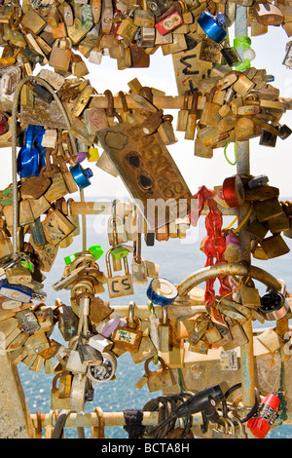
**The red padlock at pixel [265, 416] is how far from the camera?
[A] 0.454 m [B] 0.701 m [C] 1.080 m [D] 1.665 m**
[C] 1.080 m

**Checking: how far is the blue padlock at pixel [31, 153] from my camera right now?
[A] 4.916 m [B] 1.056 m [C] 2.279 m**
[B] 1.056 m

**How far is the padlock at pixel [138, 265] from me, looking through this camera?
[A] 1.053 m [B] 0.530 m [C] 4.162 m [D] 2.093 m**
[A] 1.053 m

